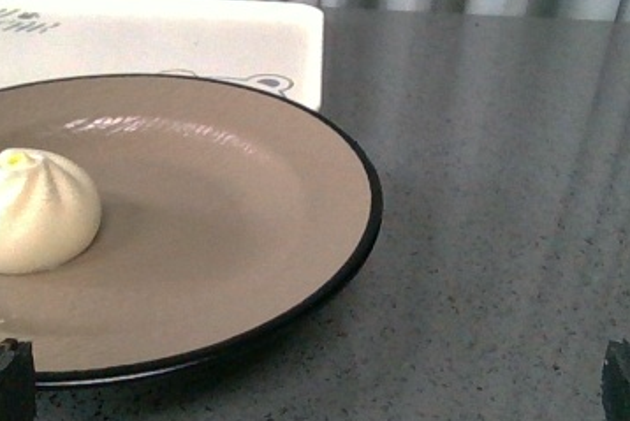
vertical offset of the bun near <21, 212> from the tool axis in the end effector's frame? 0.059 metres down.
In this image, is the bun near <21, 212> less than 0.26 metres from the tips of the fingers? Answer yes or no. Yes.
